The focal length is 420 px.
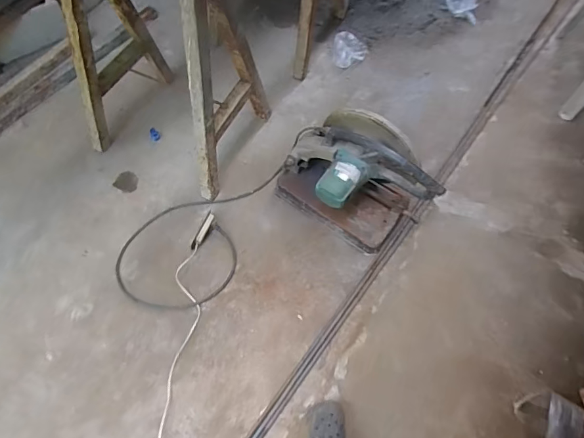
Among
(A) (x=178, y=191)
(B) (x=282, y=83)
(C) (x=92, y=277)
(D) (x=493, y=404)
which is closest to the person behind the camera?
(D) (x=493, y=404)

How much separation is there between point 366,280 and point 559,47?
1.430 meters

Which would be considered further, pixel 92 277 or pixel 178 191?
pixel 178 191

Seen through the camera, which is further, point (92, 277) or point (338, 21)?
point (338, 21)

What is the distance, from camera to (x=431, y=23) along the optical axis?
2031 mm

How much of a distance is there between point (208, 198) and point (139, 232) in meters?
0.280

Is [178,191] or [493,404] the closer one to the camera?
[493,404]

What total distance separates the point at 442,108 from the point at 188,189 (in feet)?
3.622

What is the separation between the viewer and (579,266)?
58.73 inches

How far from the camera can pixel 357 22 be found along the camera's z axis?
1979 millimetres

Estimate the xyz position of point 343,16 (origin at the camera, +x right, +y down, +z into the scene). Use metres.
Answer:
(0.237, -0.954, 1.972)

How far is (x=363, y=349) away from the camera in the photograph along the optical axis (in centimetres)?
135.7

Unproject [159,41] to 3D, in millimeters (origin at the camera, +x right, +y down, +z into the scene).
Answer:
(-633, -843, 1928)

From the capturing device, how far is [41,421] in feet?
4.133

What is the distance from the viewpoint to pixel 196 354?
1.353m

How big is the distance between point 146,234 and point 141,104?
594mm

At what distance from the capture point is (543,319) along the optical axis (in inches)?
55.58

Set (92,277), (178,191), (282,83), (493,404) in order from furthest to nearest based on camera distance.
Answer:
(282,83) → (178,191) → (92,277) → (493,404)

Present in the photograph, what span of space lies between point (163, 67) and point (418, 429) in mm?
1606

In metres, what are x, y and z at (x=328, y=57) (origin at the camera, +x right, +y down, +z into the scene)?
(0.163, -0.736, 1.908)

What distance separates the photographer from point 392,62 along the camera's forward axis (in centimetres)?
195.2

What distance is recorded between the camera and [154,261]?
1466 mm

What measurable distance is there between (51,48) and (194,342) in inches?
61.38
